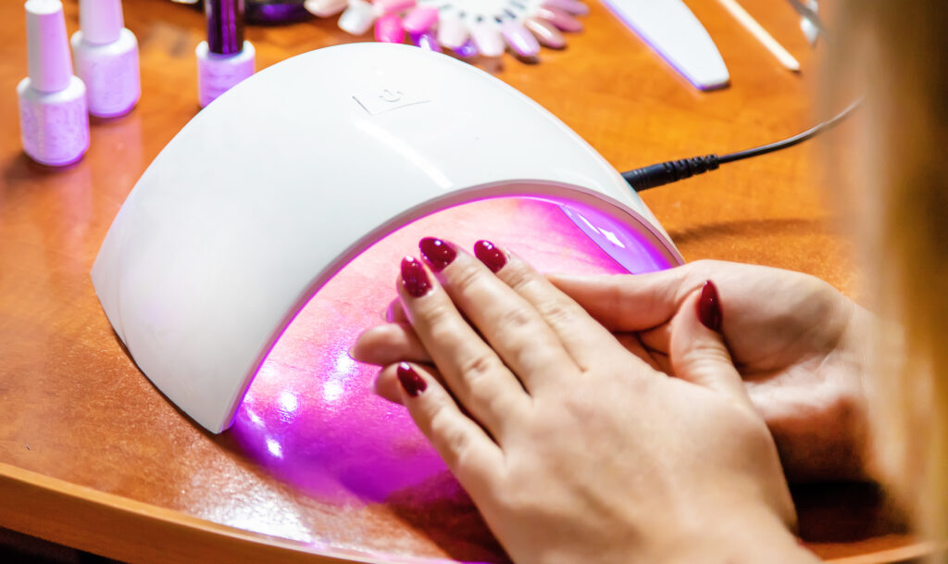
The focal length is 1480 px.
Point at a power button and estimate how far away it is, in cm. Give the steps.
Pixel: (387, 99)
Edges: (355, 99), (428, 98)
Size in pixels = sqrt((428 - 355)**2 + (99 - 98)**2) = 73 px
Real size ~ 2.6 cm
Distance from the camera = focal length * real size / size in pixels = 1480 * 2.6 / 73 = 52.7 cm
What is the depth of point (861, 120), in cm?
41.1
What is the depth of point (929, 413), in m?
0.435
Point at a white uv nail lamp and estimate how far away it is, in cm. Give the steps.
Pixel: (333, 204)
Edges: (96, 284), (566, 128)
Size in pixels = sqrt((566 - 96)**2 + (284 - 128)**2) = 495 px
Real size ~ 17.4 cm
Distance from the camera = focal length * real size / size in pixels = 1480 * 17.4 / 495 = 52.0 cm
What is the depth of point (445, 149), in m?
0.512
